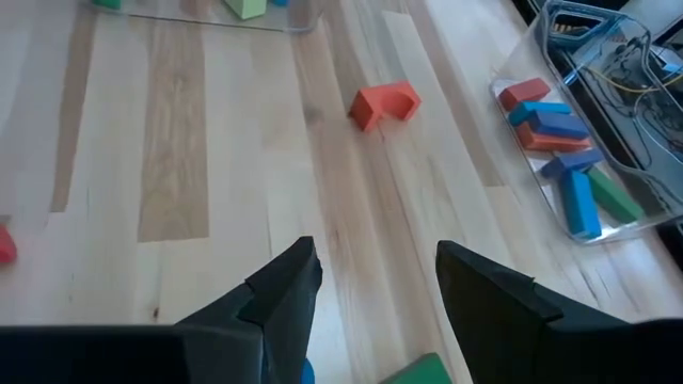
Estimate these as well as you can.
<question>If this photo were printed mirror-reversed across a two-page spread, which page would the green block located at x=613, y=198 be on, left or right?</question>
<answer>left</answer>
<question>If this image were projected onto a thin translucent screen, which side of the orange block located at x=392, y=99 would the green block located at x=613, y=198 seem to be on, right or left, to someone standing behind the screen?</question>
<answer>left</answer>
